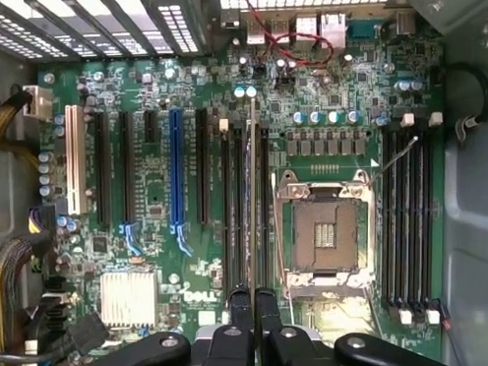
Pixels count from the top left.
What's the distance to the socket near (322,234) from the camera position? Round it.

0.31 meters

What's the 3D distance pixel (188,108) to the socket near (322,234)? Round it.

0.15 meters

Tell me which of pixel (405,2) and pixel (194,238) sits nearer to the lens.

Pixel (405,2)

Find the depth of pixel (188,108). Round it.

0.31 meters

Is it more than 0.56 meters from the camera to pixel (207,32)?

No

is pixel (167,356) behind pixel (212,66) depth-wise

No

